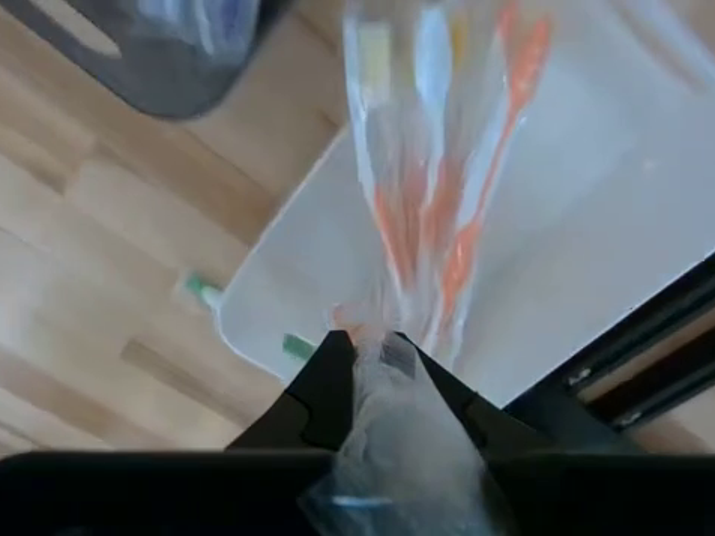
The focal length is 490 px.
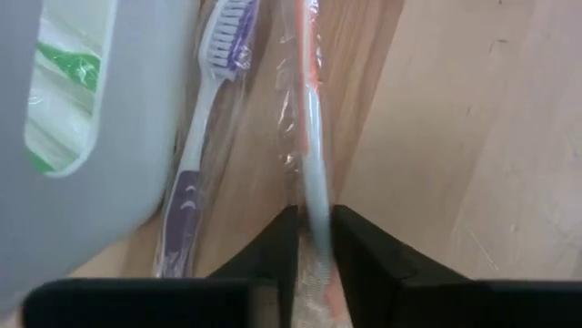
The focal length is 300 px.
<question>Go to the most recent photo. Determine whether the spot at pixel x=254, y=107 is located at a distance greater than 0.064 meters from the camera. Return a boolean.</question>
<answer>True</answer>
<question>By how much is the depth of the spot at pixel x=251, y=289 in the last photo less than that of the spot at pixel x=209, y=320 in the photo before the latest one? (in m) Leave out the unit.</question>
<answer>0.277</answer>
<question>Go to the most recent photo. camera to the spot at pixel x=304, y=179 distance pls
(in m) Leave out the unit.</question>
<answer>0.105</answer>
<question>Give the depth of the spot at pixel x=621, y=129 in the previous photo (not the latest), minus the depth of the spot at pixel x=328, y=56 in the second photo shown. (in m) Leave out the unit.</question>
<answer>0.137</answer>
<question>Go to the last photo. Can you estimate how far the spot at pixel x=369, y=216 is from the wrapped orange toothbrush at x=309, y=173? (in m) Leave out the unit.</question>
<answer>0.027</answer>
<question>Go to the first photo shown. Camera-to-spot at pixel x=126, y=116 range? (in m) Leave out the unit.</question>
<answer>0.243</answer>
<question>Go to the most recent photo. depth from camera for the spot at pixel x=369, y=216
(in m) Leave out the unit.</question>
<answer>0.106</answer>
